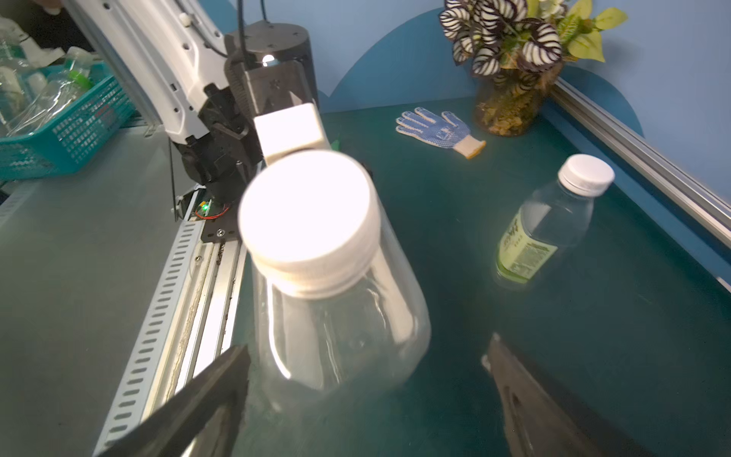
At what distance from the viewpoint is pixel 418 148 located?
1.999ft

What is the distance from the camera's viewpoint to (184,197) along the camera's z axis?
52.2 cm

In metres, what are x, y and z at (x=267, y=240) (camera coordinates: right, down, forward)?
(-0.025, 0.006, 0.065)

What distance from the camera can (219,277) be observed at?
415mm

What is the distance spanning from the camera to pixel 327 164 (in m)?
0.076

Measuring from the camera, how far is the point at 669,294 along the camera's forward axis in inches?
14.80

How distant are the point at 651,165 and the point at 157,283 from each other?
0.867 meters

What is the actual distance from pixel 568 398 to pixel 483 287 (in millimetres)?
354

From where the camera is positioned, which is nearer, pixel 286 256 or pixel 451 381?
pixel 286 256

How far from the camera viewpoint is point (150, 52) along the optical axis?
1.014ft

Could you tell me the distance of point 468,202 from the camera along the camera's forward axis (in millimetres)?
502

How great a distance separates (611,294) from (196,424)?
51.7 cm

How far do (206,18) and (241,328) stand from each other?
1.190ft

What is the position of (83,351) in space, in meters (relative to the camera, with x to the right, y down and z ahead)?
(-0.387, 0.176, 0.351)

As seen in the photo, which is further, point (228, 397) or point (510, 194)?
point (510, 194)

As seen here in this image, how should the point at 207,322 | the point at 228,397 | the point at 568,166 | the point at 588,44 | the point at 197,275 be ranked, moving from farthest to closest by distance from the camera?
the point at 588,44 > the point at 197,275 > the point at 207,322 > the point at 568,166 > the point at 228,397

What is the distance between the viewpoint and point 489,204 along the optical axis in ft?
1.631
